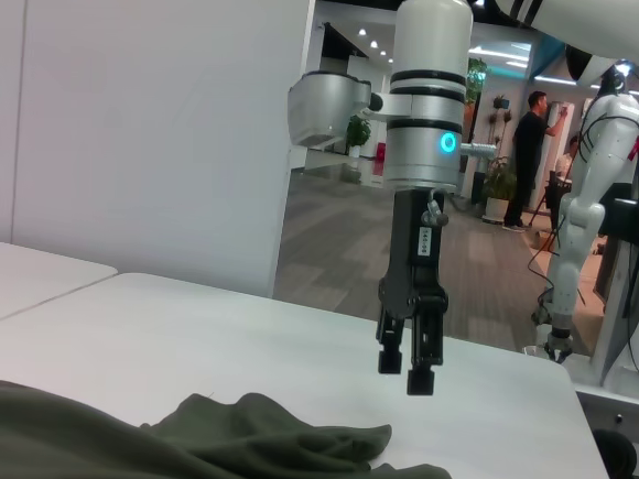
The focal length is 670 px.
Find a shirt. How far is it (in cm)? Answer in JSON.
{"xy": [532, 127], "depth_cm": 514.9}
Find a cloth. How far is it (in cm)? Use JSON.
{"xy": [214, 459], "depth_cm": 44.4}
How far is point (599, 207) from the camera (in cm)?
184.9
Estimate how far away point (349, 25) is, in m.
5.57
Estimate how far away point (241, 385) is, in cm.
60.0
